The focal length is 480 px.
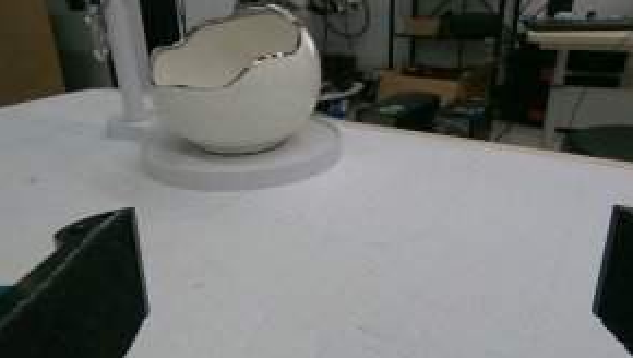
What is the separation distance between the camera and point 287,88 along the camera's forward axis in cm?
33.9

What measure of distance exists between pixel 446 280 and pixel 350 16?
351.7 cm

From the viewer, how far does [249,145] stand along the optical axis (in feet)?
1.182

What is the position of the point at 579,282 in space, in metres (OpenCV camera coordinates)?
(0.125, 0.049, 0.222)

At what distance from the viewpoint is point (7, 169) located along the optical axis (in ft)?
1.303

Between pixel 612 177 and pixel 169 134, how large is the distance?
0.358 m

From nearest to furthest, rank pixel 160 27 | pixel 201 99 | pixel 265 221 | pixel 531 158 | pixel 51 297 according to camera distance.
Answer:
pixel 51 297 → pixel 265 221 → pixel 201 99 → pixel 531 158 → pixel 160 27

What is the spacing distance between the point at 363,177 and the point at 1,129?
0.414m

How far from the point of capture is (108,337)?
0.082 m

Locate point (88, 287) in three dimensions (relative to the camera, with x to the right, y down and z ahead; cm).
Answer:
(-3.7, 1.8, 7.7)

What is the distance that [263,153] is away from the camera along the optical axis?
0.370 meters

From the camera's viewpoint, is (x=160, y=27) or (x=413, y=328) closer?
(x=413, y=328)

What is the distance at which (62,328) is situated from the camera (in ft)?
0.225

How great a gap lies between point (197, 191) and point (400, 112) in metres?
1.443

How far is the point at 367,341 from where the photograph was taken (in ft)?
0.621

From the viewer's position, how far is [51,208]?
32.0cm

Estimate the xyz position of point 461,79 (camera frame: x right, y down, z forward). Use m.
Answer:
(0.733, -0.498, 2.423)

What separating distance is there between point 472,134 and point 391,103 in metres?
0.319

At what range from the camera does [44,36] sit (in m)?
1.892

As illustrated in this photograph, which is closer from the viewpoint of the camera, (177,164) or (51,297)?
(51,297)

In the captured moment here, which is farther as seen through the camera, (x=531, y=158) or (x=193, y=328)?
(x=531, y=158)

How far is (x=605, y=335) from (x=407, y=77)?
2.594m

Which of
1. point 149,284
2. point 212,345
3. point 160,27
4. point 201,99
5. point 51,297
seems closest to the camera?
point 51,297
